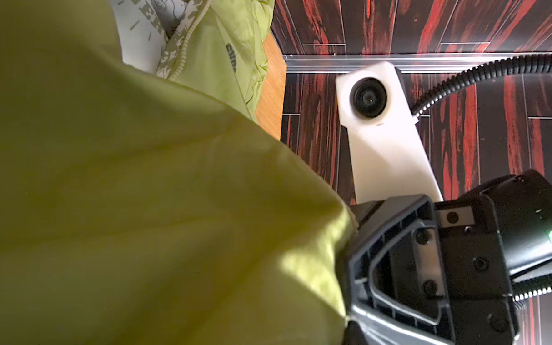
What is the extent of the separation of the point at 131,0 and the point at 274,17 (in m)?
0.470

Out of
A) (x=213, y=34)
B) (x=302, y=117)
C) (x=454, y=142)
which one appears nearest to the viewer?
(x=213, y=34)

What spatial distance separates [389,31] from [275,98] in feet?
0.958

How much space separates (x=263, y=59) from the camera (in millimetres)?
500

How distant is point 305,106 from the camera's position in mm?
812

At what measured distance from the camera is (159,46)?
0.923ft

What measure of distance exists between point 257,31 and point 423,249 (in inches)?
16.89

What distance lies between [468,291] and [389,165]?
0.070 m

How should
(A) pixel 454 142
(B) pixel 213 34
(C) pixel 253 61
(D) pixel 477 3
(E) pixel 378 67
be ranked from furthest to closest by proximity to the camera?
(A) pixel 454 142, (D) pixel 477 3, (C) pixel 253 61, (B) pixel 213 34, (E) pixel 378 67

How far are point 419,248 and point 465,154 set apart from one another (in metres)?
0.674

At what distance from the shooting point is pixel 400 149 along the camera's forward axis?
16.2 cm

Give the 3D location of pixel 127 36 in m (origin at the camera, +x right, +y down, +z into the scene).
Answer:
(-0.118, -0.103, 0.266)

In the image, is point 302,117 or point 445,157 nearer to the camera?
point 445,157

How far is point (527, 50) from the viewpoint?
25.20 inches

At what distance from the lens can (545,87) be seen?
0.650 meters

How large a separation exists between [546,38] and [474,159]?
283 millimetres

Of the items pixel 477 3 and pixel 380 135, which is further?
pixel 477 3

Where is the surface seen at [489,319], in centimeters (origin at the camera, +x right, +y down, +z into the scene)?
(9.4, 6.1, 12.5)

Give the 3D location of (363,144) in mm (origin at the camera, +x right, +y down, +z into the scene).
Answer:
(51, -15, 169)

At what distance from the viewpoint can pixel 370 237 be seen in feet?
0.354

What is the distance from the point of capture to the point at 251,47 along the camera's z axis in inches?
16.78

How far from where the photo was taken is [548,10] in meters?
0.510
